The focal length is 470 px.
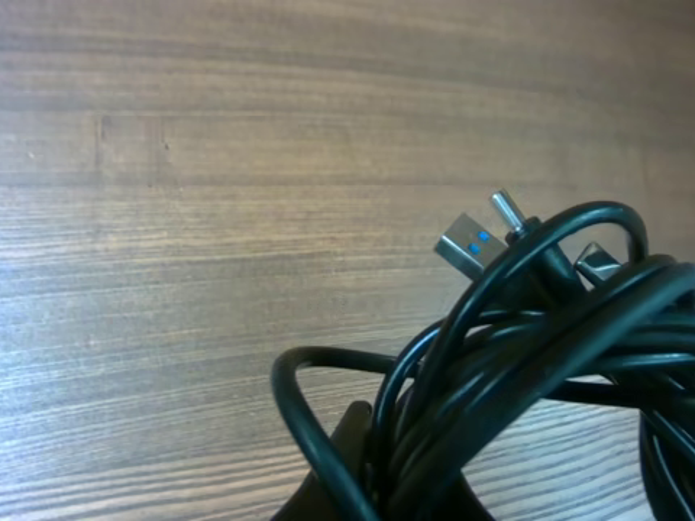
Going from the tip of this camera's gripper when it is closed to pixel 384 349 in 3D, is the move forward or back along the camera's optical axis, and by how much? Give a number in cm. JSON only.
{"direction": "forward", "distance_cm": 23.5}

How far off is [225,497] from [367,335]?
132 millimetres

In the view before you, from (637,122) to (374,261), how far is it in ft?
1.10

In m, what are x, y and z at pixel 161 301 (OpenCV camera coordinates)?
(-0.115, 0.026, 0.303)

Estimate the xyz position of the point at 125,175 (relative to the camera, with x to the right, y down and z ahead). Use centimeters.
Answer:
(-14.3, -5.5, 31.8)

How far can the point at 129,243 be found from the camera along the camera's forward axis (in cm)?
30.8

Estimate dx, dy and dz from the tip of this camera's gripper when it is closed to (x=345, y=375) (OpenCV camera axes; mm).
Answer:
(-9, 44, 224)

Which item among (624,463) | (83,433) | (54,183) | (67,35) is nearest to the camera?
(83,433)

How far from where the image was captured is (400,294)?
0.34 m

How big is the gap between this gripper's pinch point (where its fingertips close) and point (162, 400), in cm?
23.2

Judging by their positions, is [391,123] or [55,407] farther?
[391,123]

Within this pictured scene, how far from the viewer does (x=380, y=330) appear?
33.3 cm

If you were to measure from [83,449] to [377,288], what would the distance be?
0.20m

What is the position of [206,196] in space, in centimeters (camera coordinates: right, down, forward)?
(-9.5, -4.4, 32.8)

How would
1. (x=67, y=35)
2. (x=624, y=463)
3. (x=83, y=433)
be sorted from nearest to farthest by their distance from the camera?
(x=83, y=433), (x=67, y=35), (x=624, y=463)

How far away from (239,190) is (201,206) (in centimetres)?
2.7

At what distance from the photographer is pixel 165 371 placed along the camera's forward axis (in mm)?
294

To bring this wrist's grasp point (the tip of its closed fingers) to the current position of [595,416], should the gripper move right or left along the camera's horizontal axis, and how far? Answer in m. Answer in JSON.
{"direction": "right", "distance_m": 0.192}

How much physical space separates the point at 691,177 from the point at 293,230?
0.42 metres

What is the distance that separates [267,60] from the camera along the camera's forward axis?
0.37 metres

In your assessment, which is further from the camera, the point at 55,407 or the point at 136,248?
the point at 136,248

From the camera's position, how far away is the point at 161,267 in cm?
30.9

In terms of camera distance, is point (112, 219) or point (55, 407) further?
point (112, 219)

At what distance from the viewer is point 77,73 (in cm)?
32.8

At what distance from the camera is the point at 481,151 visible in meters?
0.40

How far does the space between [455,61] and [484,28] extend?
57mm

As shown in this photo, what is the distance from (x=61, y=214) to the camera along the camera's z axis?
302mm
